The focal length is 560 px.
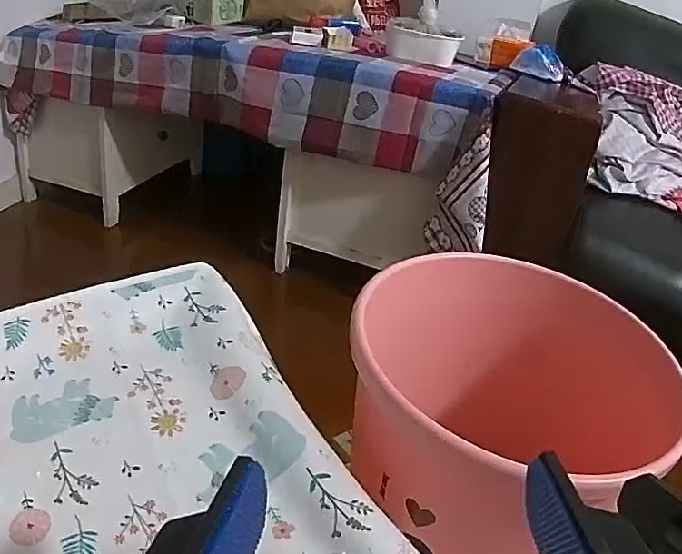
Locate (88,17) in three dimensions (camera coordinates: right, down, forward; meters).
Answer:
(-0.713, -0.727, 1.329)

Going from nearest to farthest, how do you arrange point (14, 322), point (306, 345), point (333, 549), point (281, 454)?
point (333, 549)
point (281, 454)
point (14, 322)
point (306, 345)

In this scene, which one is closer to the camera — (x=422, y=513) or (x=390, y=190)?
(x=422, y=513)

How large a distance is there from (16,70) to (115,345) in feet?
4.449

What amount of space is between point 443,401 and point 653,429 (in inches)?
7.65

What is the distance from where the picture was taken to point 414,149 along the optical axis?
3.425 ft

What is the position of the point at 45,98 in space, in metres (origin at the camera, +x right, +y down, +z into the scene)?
(-0.815, -0.498, 1.332)

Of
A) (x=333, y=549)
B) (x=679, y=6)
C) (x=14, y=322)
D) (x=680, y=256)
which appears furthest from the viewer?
(x=679, y=6)

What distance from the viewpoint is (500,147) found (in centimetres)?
93.4

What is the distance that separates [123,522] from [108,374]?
0.341ft

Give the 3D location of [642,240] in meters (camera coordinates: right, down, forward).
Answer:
(0.549, -0.077, 0.922)

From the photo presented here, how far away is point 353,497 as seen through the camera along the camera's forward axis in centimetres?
25.3

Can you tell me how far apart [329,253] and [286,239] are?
106 millimetres

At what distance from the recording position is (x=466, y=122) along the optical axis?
3.233ft

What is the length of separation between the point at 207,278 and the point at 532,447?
0.985ft

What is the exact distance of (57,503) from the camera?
0.772 feet

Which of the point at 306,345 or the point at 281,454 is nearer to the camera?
the point at 281,454

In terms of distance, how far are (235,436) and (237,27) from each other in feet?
3.997

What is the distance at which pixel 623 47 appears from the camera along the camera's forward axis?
47.20 inches

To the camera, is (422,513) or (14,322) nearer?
(422,513)

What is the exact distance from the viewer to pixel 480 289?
42.2 centimetres

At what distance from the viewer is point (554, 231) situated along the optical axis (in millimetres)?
955

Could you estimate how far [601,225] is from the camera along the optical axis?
37.17 inches
